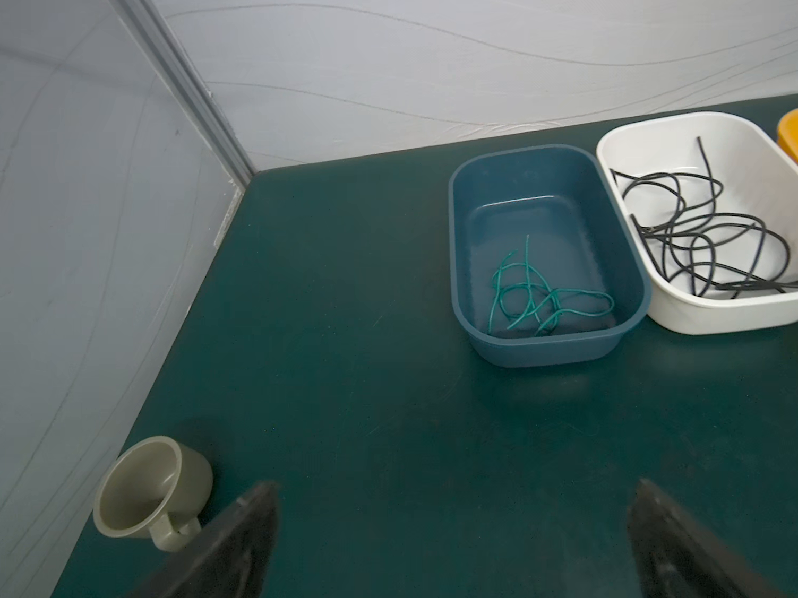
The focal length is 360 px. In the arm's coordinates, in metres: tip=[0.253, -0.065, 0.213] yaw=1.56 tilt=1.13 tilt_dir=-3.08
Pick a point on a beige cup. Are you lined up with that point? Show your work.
Beige cup: pixel (156, 483)
Where the gripper would land if lowered vertically: (486, 565)
Error right in the picture ≈ -0.281 m
Error up in the picture ≈ 0.058 m
Picture right, in the arm's axes = (cos(yaw), sin(yaw)) = (cos(1.56), sin(1.56)) = (0.011, 1.000)
Picture up, in the arm's axes = (-sin(yaw), cos(yaw)) = (-1.000, 0.011)
Move = error right × picture right + error up × picture up = -0.281 × (0.011, 1.000) + 0.058 × (-1.000, 0.011) = (-0.061, -0.280) m
Target = tip + move = (0.253, -0.065) + (-0.061, -0.280) = (0.192, -0.345) m
Distance to move = √((-0.061)² + (-0.280)²) = 0.287 m
Lined up (within 0.02 m)? 0.287 ≥ 0.02, so no
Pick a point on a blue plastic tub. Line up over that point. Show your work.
Blue plastic tub: pixel (535, 191)
Where the gripper would land if lowered vertically: (486, 565)
Error right in the picture ≈ 0.089 m
Error up in the picture ≈ 0.359 m
Picture right, in the arm's axes = (cos(yaw), sin(yaw)) = (cos(1.56), sin(1.56)) = (0.011, 1.000)
Picture up, in the arm's axes = (-sin(yaw), cos(yaw)) = (-1.000, 0.011)
Move = error right × picture right + error up × picture up = 0.089 × (0.011, 1.000) + 0.359 × (-1.000, 0.011) = (-0.358, 0.093) m
Target = tip + move = (0.253, -0.065) + (-0.358, 0.093) = (-0.105, 0.028) m
Distance to move = √((-0.358)² + 0.093²) = 0.370 m
Lined up already (within 0.02 m)? 0.370 ≥ 0.02, so no
